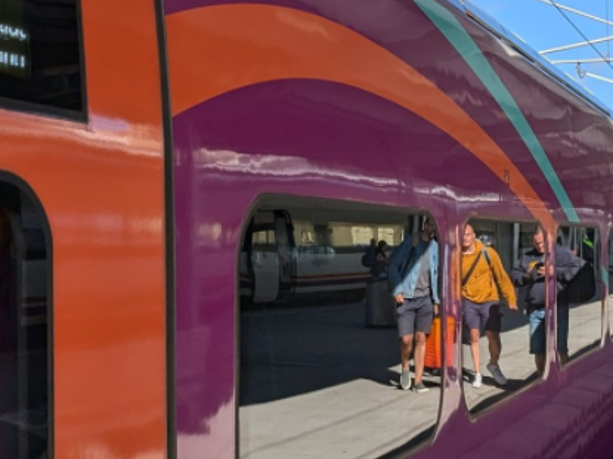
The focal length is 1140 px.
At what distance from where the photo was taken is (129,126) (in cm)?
210

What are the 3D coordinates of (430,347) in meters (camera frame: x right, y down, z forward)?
(0.41, 0.40, 3.83)

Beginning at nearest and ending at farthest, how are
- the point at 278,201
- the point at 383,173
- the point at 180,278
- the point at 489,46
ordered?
1. the point at 180,278
2. the point at 278,201
3. the point at 383,173
4. the point at 489,46

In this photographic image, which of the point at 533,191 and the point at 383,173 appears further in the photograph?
the point at 533,191

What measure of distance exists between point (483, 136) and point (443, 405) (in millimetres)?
1289

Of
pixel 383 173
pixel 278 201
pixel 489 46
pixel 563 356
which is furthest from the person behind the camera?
pixel 563 356

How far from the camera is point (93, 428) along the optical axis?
77.9 inches

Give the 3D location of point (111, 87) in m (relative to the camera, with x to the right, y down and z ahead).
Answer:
(-0.35, -0.26, 2.05)

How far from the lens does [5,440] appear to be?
184 centimetres

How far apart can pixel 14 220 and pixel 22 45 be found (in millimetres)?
287

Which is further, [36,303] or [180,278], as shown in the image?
[180,278]

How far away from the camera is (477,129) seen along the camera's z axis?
463cm

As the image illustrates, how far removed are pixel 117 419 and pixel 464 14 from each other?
3.16 meters

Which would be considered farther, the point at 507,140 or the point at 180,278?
the point at 507,140

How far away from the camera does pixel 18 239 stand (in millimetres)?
1842

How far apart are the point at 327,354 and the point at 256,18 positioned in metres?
0.92

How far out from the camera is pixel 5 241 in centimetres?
182

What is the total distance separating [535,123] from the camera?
5825 millimetres

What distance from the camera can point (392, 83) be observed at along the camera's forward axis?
11.9 feet

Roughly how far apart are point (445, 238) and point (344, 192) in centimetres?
102

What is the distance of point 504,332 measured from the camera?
479cm

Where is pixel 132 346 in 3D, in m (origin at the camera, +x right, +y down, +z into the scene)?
(-0.32, 0.22, 2.10)

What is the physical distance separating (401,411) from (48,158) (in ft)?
6.37
